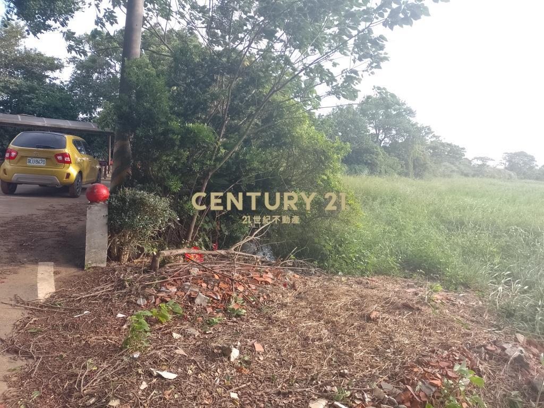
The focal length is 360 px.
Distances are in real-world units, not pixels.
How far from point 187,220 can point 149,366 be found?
293 centimetres

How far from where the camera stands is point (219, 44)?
18.1ft

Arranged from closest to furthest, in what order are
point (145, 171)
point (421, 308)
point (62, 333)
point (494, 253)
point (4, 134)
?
point (62, 333) < point (421, 308) < point (145, 171) < point (494, 253) < point (4, 134)

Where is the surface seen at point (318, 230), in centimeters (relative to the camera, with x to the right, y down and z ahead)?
(78, 44, 602)

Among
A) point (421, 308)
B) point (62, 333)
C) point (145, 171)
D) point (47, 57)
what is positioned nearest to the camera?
point (62, 333)

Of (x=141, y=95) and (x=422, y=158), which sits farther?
(x=422, y=158)

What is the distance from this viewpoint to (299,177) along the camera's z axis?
5.79 metres

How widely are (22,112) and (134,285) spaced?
1660cm

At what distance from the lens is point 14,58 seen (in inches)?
651

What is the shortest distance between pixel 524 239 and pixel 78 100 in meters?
18.5

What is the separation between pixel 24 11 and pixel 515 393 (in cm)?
833

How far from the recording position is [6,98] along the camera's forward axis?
16.1 m

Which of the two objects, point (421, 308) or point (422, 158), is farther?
point (422, 158)

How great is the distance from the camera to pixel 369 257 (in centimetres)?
579

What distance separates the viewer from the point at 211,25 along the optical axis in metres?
5.52

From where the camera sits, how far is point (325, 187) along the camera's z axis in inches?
232

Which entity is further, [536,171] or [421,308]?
[536,171]

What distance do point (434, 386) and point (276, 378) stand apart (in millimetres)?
1067

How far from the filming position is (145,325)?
107 inches

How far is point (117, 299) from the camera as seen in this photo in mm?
3477

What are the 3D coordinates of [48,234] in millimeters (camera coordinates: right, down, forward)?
(-3214, 439, 5129)

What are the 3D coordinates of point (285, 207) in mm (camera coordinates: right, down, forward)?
(223, 65, 5871)

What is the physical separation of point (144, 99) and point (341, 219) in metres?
3.55
